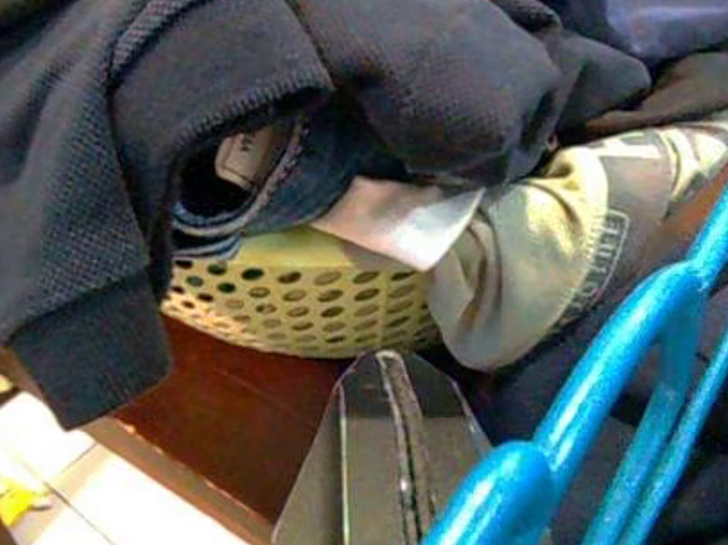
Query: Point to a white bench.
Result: not in the image
Query: Identify whichever of the yellow perforated basket seen at (296, 300) and pixel (379, 235) lies farther from the camera.
Result: the yellow perforated basket seen at (296, 300)
